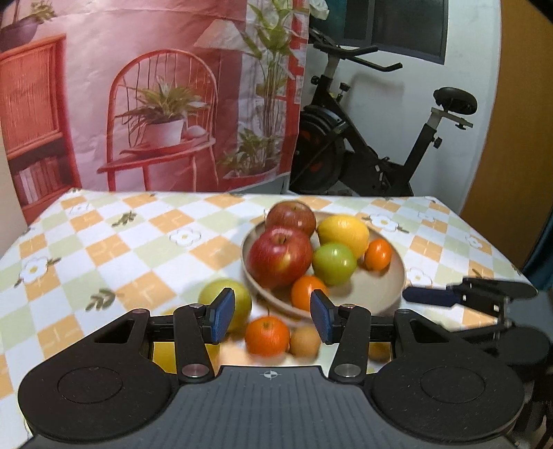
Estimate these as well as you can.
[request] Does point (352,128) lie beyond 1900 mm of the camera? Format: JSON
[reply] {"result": false}
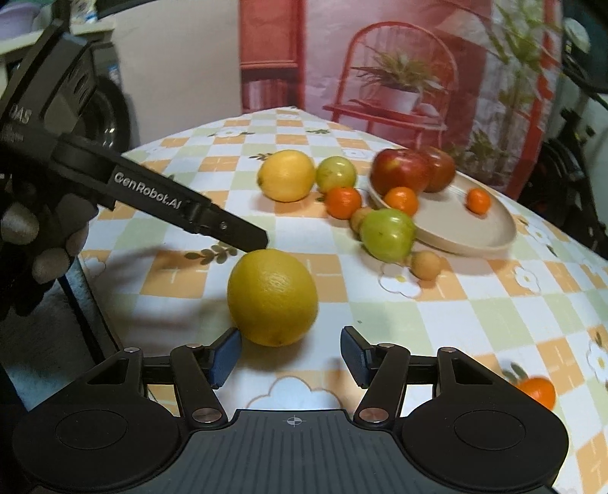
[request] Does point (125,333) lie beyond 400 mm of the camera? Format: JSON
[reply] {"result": false}
